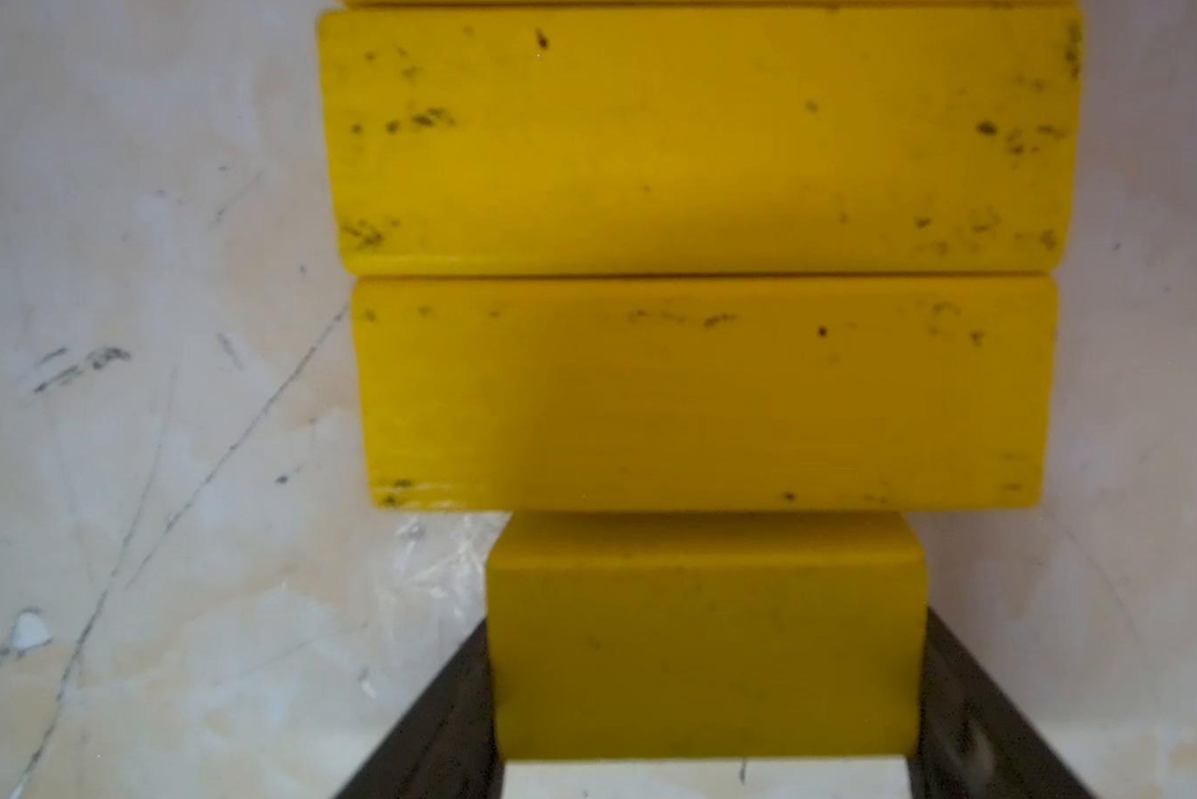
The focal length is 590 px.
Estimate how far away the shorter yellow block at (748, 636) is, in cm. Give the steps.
Real size ≈ 6.1 cm
Endpoints: (489, 636), (923, 636)
Size in pixels = 923 - 489 = 434 px
Distance from the camera = focal length · real size / size in pixels = 590 · 6.1 / 434 = 8.3 cm
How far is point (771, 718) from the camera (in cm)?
8.5
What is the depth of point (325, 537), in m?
0.097
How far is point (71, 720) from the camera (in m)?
0.101
